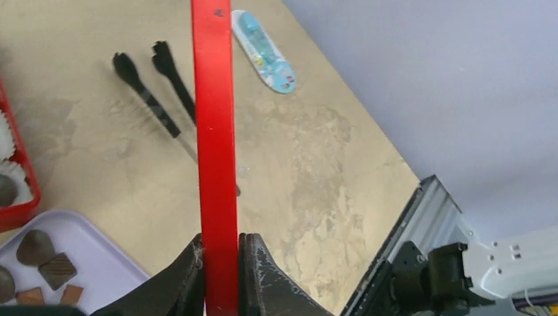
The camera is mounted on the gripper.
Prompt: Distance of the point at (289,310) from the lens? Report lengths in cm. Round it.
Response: Approximately 8 centimeters.

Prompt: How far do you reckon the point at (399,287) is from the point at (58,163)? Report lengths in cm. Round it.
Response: ~51 centimeters

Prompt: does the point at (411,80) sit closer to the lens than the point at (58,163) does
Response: No.

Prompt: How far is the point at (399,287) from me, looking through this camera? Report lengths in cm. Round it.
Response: Estimated at 60 centimeters.

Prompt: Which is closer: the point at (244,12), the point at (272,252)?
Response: Closer: the point at (272,252)

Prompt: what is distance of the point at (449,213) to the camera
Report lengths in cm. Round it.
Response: 80 centimeters from the camera.

